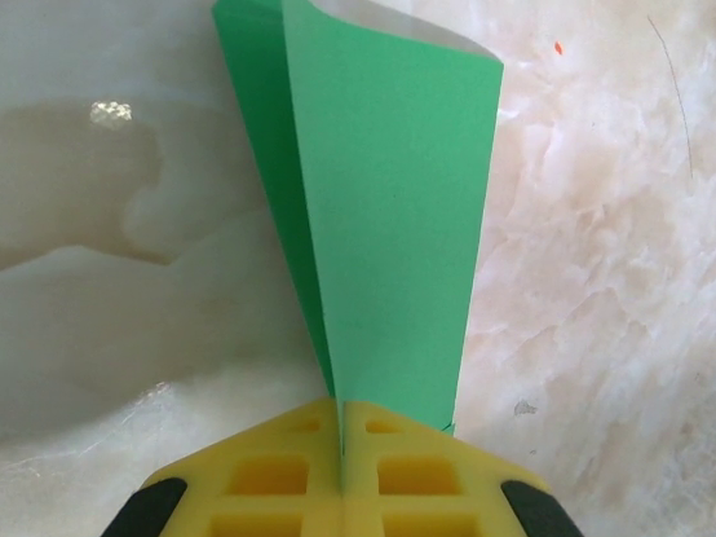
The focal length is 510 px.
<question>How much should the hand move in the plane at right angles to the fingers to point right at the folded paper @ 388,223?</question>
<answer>Right 1.0cm, up 2.3cm.</answer>
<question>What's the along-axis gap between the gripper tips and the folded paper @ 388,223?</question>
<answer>4.0cm.</answer>
